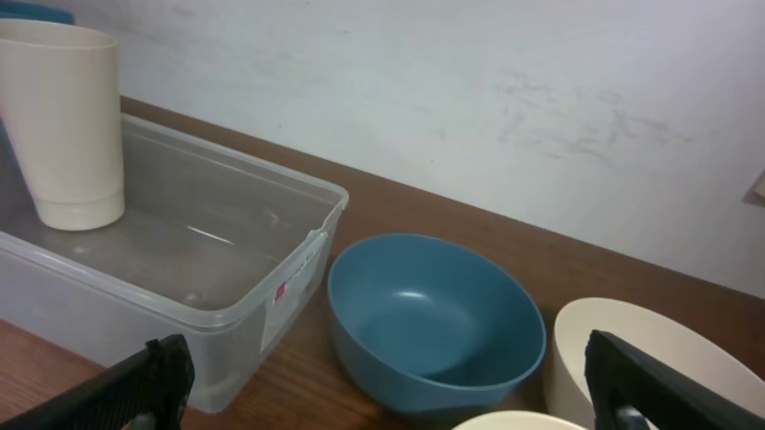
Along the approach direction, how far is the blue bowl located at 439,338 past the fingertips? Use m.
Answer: Roughly 0.198 m.
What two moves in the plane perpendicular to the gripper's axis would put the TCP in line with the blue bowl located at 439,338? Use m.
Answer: The gripper should go 0.053 m to the right and 0.174 m down.
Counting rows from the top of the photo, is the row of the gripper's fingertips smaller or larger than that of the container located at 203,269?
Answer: The row number is larger for the gripper's fingertips.
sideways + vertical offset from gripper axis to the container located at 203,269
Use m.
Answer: Aligning the claw with the container located at 203,269 in the gripper frame takes 0.165 m to the left and 0.126 m down.
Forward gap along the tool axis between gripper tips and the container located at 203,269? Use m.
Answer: The container located at 203,269 is 0.234 m ahead.
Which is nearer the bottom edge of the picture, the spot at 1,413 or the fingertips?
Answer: The spot at 1,413 is closer to the bottom edge than the fingertips.
